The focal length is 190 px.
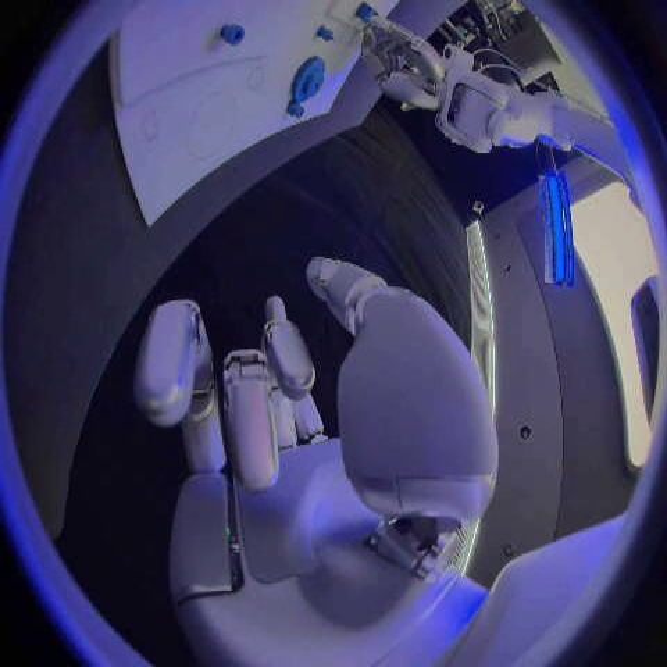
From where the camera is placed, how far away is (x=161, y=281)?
0.693 ft

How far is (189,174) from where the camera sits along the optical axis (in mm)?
141

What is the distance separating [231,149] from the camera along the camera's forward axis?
175mm

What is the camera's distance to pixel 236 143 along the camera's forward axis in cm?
17.6
